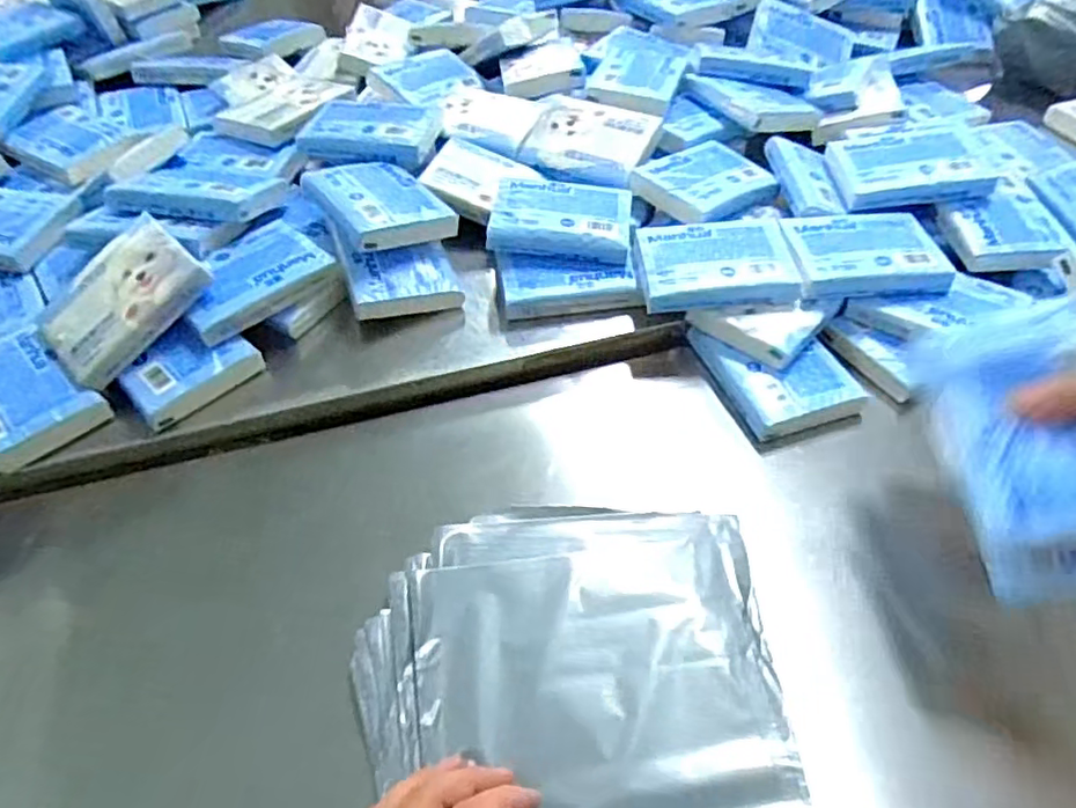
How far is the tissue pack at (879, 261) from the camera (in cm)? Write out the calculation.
Endpoints: (794, 259), (943, 251)
Real span ≈ 11.9 cm
Span in pixels = √((943 - 794)² + (259 - 251)²) = 149 px
Focal length ≈ 700 px
Distance from the camera = focal length · real span / span in pixels = 700 · 11.9 / 149 = 55.9 cm
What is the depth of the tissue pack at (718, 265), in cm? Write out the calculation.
Endpoints: (638, 271), (793, 259)
Real span ≈ 12.4 cm
Span in pixels = √((793 - 638)² + (271 - 259)²) = 155 px
Distance from the camera = focal length · real span / span in pixels = 700 · 12.4 / 155 = 56.0 cm
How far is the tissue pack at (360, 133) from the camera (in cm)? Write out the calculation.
Endpoints: (301, 128), (437, 142)
Real span ≈ 12.6 cm
Span in pixels = √((437 - 301)² + (142 - 128)²) = 137 px
Distance from the camera = focal length · real span / span in pixels = 700 · 12.6 / 137 = 64.4 cm
